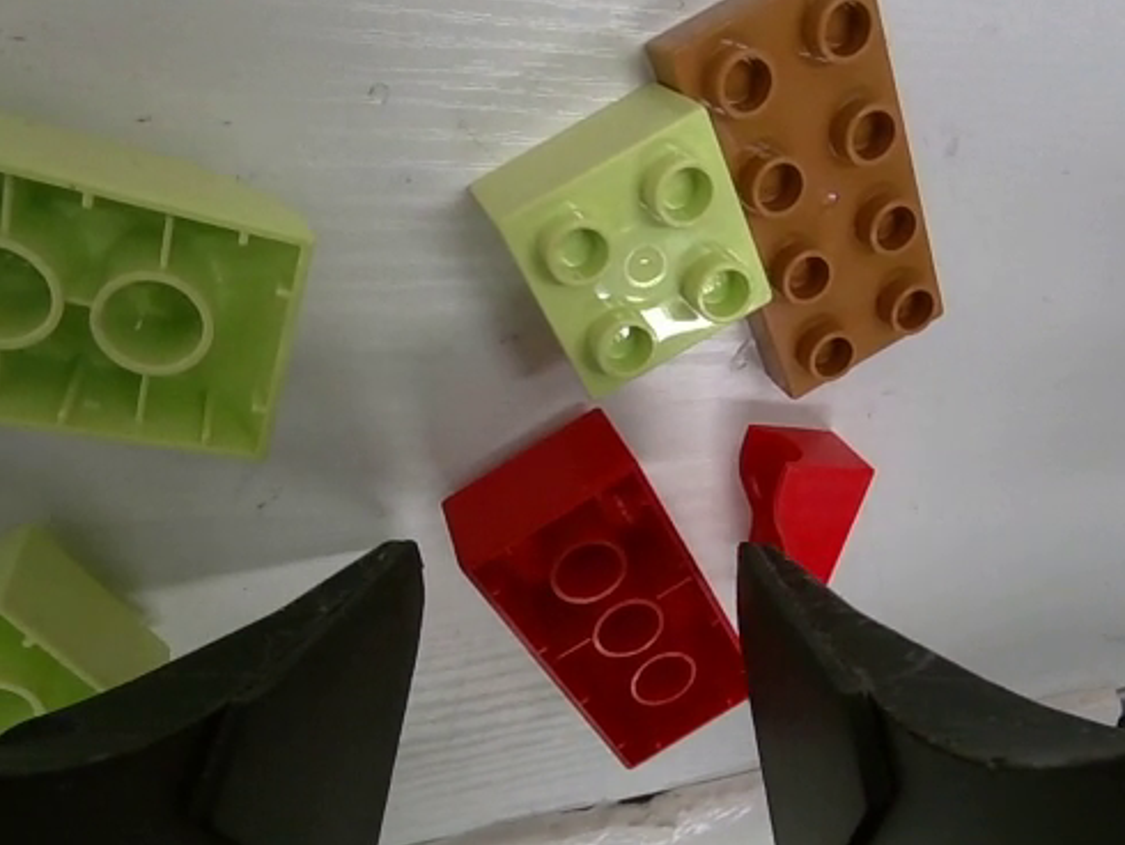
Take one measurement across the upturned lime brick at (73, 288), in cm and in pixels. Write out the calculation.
Physical size ≈ 3.5 cm
Opposite edges: (56, 426), (93, 139)
Apparent size = √((93 - 56)² + (426 - 139)²) = 289 px
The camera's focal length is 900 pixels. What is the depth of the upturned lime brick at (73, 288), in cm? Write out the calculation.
Depth = focal length × physical size / apparent size = 900 × 3.5 / 289 = 10.9 cm
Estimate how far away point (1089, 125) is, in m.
0.159
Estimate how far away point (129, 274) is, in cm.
10.2
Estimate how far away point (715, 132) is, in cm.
12.7
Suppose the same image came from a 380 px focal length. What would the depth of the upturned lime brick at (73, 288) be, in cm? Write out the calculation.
Depth = focal length × physical size / apparent size = 380 × 3.5 / 289 = 4.6 cm
